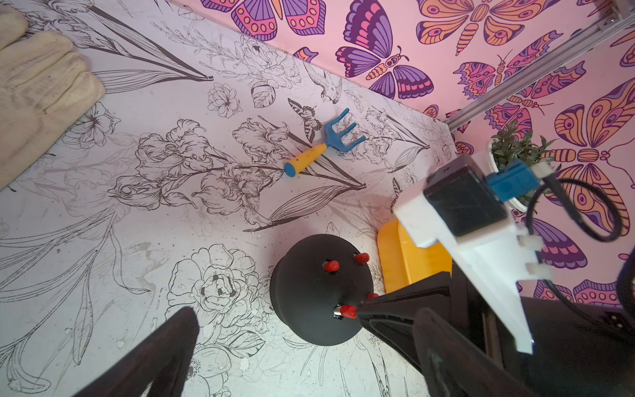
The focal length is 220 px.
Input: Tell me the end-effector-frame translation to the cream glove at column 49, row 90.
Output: Left 29.0 cm, up 7.4 cm, forward 21.1 cm
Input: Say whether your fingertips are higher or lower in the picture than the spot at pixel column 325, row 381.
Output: Higher
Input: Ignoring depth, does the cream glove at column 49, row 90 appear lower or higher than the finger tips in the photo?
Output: Higher
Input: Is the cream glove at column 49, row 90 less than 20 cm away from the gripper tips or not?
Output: No
